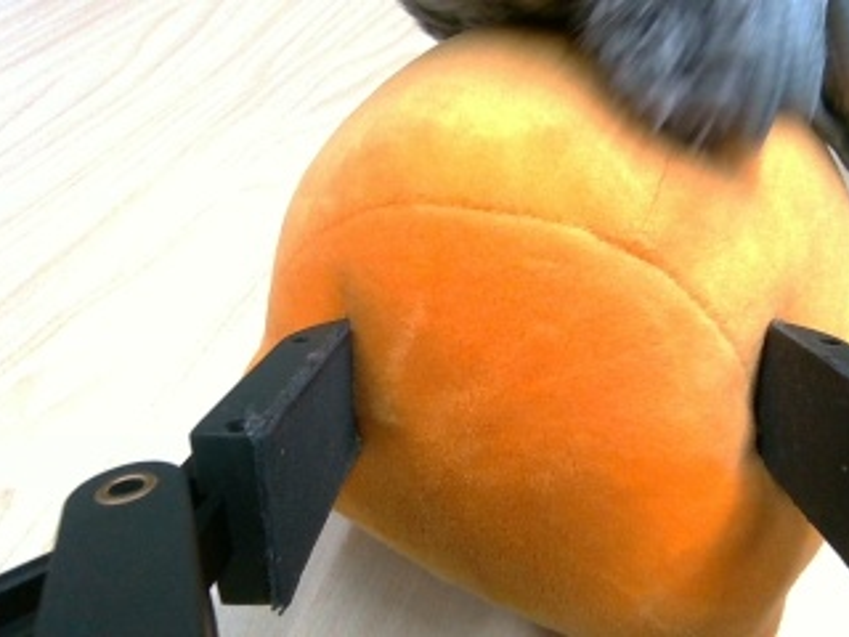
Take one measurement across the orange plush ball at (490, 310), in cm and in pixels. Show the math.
True size ~ 8.2 cm
Edges: (281, 235), (748, 403)
Size in the image = sqrt((748 - 281)**2 + (403 - 235)**2) = 496 px
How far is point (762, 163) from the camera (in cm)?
10.0
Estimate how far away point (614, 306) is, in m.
0.08
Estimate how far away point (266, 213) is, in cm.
21.2
